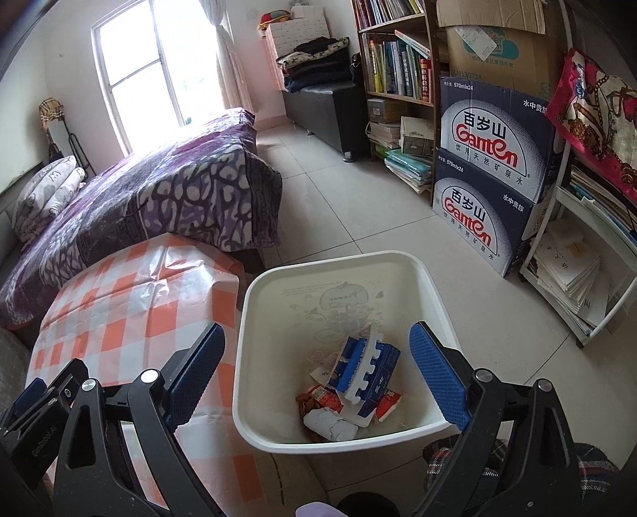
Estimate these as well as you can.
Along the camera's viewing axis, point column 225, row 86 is 172 centimeters out.
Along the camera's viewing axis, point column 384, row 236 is 73 centimeters out.
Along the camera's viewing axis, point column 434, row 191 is 73 centimeters out.
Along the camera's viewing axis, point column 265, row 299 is 32 centimeters out.
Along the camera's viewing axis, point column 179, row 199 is 47 centimeters out.
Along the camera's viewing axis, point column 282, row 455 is 25 centimeters out.
